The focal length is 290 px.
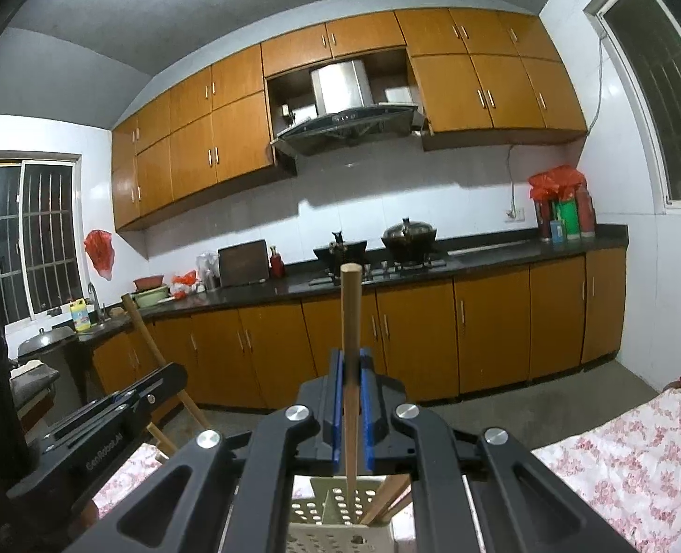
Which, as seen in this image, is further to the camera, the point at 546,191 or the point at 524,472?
the point at 546,191

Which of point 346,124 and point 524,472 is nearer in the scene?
point 524,472

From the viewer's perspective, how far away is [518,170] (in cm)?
164.6

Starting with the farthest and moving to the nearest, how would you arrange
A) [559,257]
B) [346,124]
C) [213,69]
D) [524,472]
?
[213,69] > [346,124] > [559,257] > [524,472]

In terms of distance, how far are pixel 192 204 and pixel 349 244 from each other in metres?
1.34

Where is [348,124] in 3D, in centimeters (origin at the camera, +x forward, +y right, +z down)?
(143.1, 3.7, -83.7)

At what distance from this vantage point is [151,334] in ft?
5.51

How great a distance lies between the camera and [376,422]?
7.6cm

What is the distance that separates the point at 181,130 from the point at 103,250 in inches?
44.64

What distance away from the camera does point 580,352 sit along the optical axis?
121.3cm

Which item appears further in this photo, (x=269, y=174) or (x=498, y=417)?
(x=269, y=174)

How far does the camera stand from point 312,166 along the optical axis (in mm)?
1929

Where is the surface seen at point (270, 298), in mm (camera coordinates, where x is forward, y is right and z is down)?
(1496, -372, 113)

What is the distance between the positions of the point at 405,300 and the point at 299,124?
1.11 meters

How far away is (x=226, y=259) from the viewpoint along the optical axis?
82.32 inches

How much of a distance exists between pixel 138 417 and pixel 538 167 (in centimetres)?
230.6

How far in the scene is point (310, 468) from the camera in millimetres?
65

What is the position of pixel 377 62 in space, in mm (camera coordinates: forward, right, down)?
(1504, 227, -1416)

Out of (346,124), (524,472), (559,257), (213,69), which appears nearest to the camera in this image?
(524,472)

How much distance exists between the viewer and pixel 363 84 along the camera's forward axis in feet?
4.83

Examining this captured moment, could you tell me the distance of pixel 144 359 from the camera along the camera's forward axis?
1.55m

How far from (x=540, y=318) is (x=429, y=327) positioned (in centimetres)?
62.6

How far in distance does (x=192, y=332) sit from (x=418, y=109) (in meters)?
1.94
